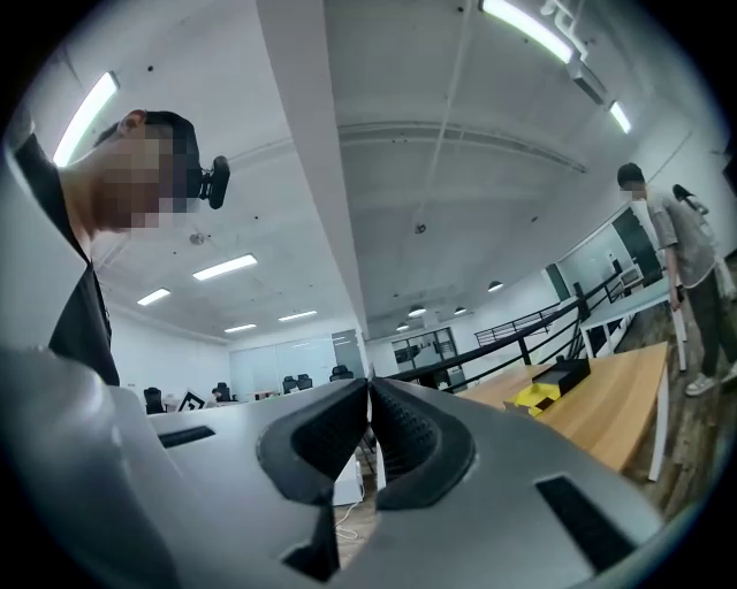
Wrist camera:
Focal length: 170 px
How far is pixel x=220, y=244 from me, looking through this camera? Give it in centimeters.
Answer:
269.7cm
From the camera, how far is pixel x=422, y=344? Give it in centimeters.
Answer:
810.1cm
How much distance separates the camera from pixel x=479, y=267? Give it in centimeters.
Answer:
580.0cm
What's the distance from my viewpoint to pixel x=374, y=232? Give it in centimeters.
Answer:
349.4cm
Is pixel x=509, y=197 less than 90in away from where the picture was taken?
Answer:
no
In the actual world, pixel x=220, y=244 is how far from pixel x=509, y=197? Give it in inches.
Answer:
243.7in
